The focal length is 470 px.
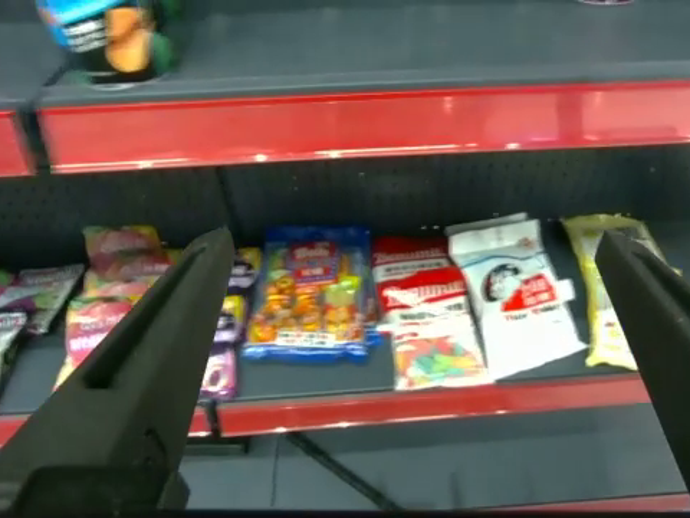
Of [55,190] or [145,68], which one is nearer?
[145,68]

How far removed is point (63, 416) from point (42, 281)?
80.7 centimetres

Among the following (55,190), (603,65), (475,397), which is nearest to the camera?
(603,65)

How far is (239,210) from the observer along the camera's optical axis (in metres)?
0.75

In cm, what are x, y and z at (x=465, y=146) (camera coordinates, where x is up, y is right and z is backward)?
(7.4, 7.9, -30.6)

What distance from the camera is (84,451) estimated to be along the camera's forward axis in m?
0.07

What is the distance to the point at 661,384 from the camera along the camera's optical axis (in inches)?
3.63

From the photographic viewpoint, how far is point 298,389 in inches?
23.85

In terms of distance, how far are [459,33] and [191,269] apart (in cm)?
31.9

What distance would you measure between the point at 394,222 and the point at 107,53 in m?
0.53

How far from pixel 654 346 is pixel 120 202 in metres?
0.77

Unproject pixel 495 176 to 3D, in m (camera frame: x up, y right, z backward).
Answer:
(0.127, 0.232, -0.715)

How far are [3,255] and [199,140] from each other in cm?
68.9

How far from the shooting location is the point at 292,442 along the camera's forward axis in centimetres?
95.3

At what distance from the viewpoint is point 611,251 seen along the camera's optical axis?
0.12m

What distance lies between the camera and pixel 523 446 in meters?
0.92

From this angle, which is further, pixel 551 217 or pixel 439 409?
pixel 551 217

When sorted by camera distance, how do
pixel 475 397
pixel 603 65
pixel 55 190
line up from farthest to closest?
pixel 55 190 → pixel 475 397 → pixel 603 65

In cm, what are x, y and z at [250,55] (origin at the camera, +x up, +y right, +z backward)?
(14.2, -6.5, -33.9)

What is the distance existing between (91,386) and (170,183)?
68.2cm

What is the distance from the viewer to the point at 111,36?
0.29 metres

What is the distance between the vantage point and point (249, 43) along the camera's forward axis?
0.35 meters
